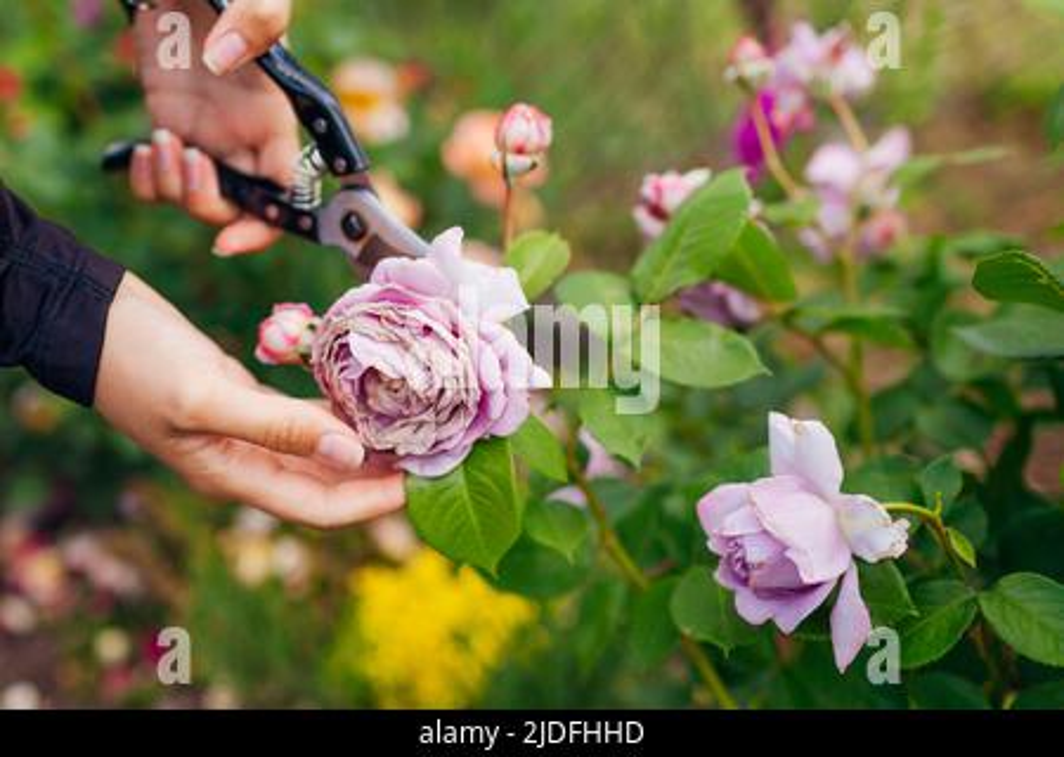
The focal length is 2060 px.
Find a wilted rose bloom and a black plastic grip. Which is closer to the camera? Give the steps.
Wilted rose bloom: at (800, 538), depth: about 76.4 cm
Black plastic grip: at (239, 192), depth: about 96.0 cm
Depths: 76.4 < 96.0
Closer: wilted rose bloom
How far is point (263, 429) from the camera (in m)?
0.82
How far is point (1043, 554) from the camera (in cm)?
89.9
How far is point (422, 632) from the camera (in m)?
1.31
